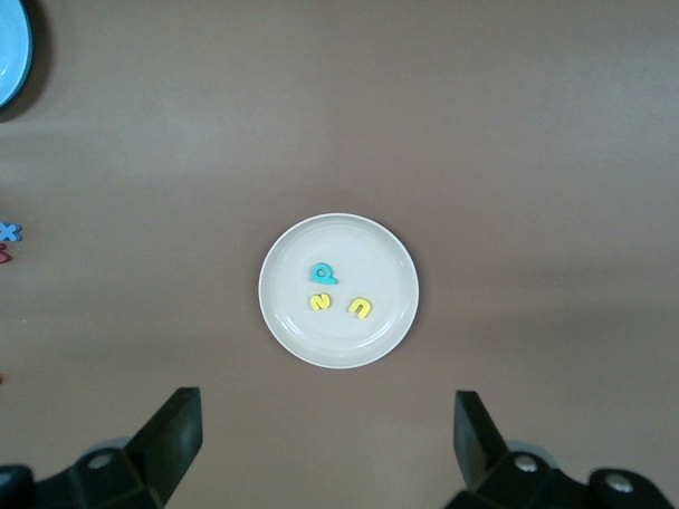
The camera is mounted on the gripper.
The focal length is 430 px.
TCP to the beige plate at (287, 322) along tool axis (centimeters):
38.7
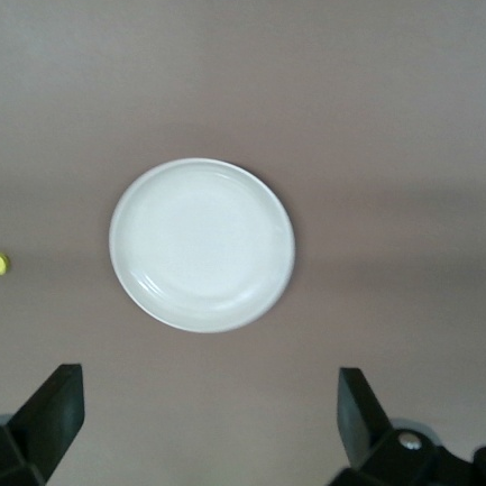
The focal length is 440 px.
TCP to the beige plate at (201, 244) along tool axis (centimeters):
32.6
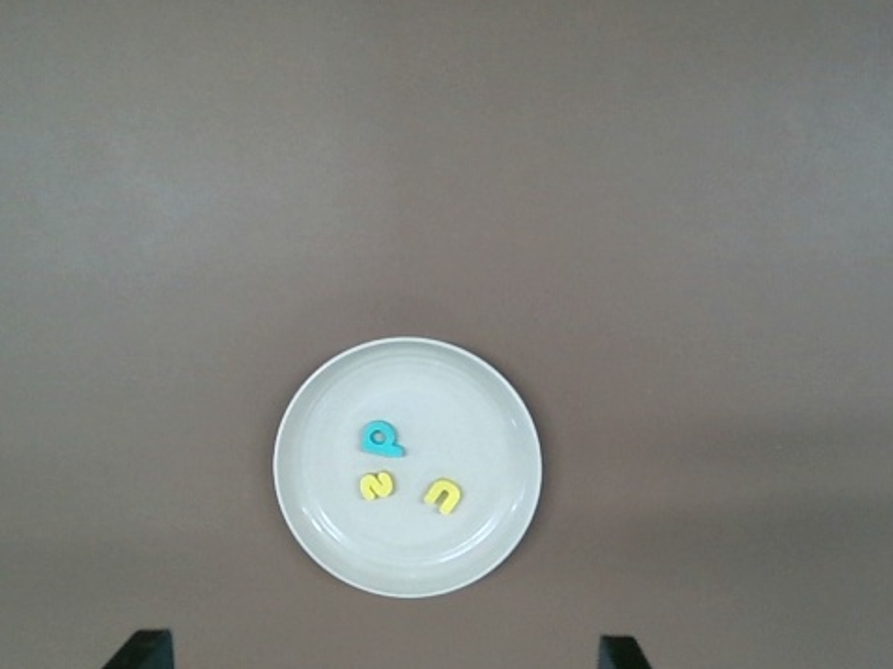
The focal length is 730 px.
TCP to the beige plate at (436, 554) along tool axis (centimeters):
38.5
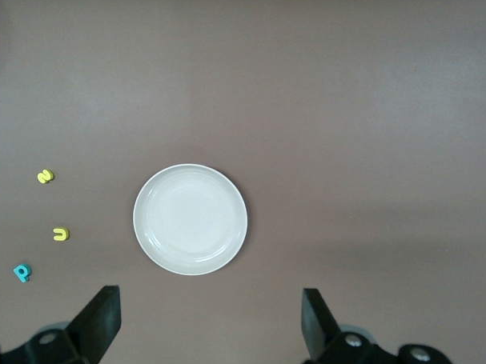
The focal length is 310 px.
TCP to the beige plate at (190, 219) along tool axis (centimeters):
38.6
